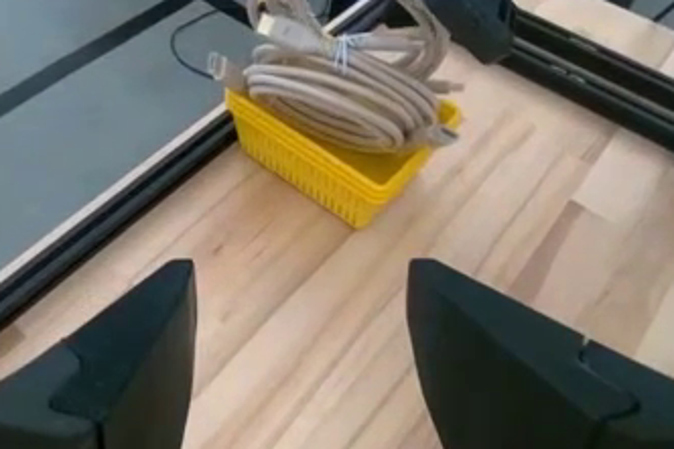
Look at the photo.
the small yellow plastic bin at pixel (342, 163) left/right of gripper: Right
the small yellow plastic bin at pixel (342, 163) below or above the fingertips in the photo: Above
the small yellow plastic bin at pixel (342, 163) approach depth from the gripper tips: 35.4 cm
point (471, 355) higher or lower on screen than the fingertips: Lower
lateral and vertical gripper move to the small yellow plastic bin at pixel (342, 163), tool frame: Right 5.7 cm / down 9.6 cm
